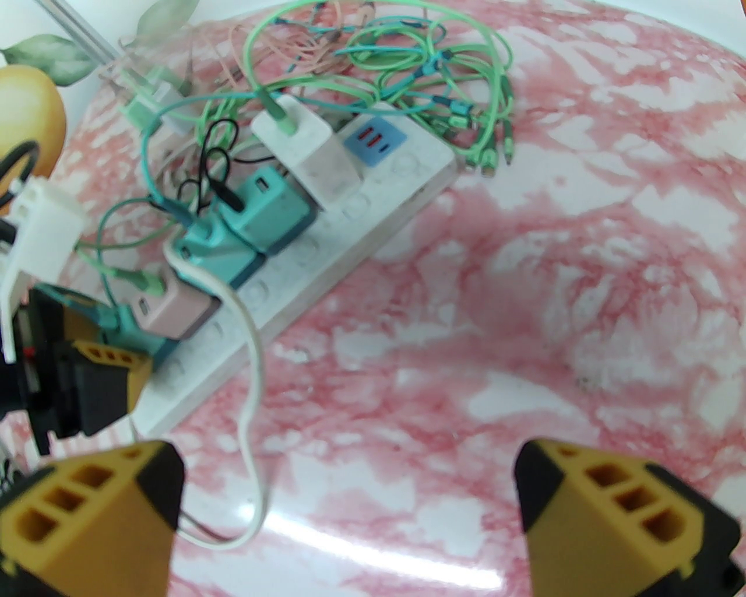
> If a horizontal line sweeps down the photo from its top edge, which would it touch first, the pink USB adapter at 175,312 or the white charger at 309,151?
The white charger
> A pointer held at the white power strip at 362,227 should indicate the pink USB adapter at 175,312. Which way in the image does it aim horizontally, right or left?
Left
> Sweeping across the picture rightward, which of the pink USB adapter at 175,312 or the white charger at 309,151 gets touched last?
The white charger
